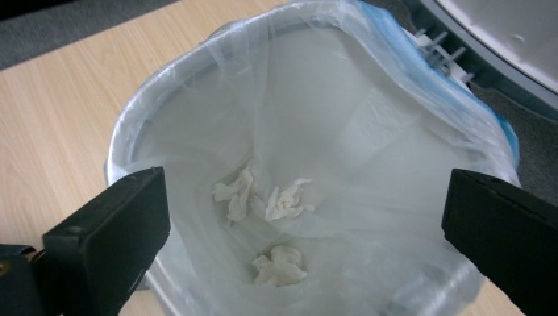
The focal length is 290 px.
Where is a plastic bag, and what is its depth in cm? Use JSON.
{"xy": [308, 94], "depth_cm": 26.1}
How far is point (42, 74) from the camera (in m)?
0.44
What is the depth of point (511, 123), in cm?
121.9
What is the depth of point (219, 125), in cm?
26.0
